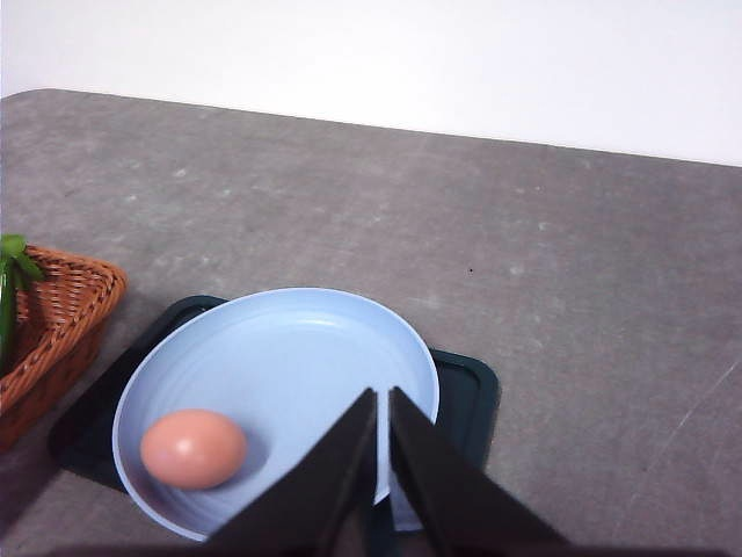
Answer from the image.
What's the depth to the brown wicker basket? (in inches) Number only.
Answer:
16.1
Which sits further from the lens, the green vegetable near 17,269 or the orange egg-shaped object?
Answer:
green vegetable
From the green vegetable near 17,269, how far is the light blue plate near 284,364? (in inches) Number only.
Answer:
8.5
